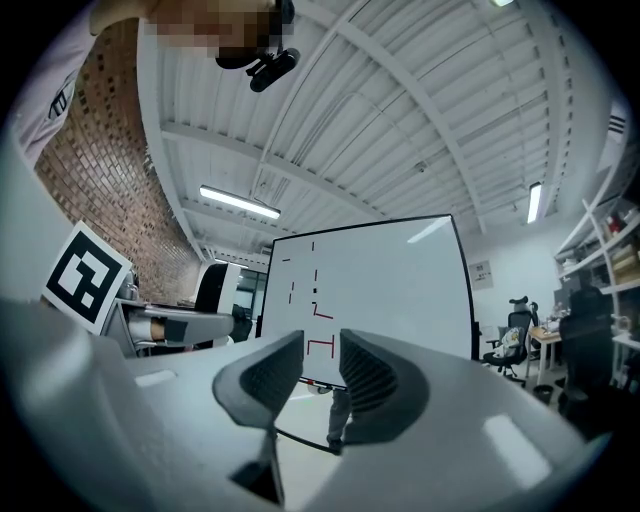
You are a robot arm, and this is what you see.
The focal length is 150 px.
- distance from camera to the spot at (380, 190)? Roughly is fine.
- approximately 2.2 metres
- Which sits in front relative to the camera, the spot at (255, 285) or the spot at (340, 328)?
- the spot at (340, 328)
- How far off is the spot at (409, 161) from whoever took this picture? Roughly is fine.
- approximately 1.6 metres
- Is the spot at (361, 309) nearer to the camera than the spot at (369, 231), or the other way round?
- the spot at (361, 309)
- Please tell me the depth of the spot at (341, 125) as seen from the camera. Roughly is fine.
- approximately 1.3 metres
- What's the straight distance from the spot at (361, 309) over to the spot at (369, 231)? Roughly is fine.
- approximately 0.4 metres
